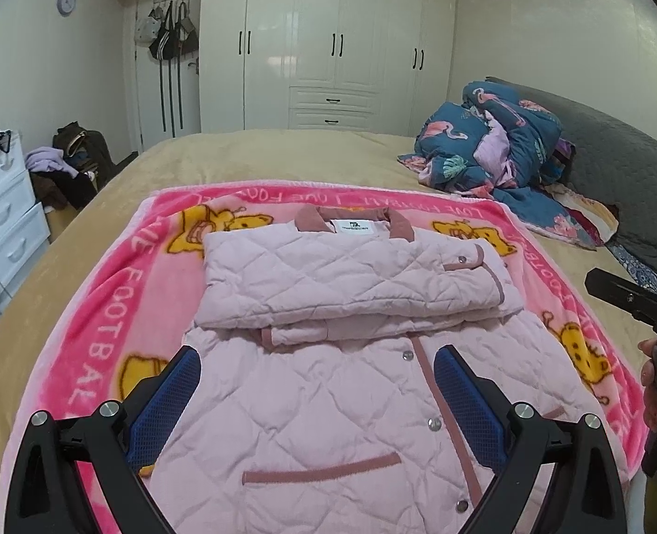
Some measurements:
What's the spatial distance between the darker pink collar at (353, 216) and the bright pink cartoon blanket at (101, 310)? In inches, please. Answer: 20.6 inches
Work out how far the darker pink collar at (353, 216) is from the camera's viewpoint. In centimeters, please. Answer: 61.7 centimeters
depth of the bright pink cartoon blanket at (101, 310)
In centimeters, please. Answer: 34.9 centimeters
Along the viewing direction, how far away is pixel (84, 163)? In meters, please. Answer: 1.281 meters
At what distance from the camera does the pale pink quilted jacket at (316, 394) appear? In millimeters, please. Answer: 284 millimeters
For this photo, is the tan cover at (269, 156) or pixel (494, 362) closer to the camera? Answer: pixel (494, 362)
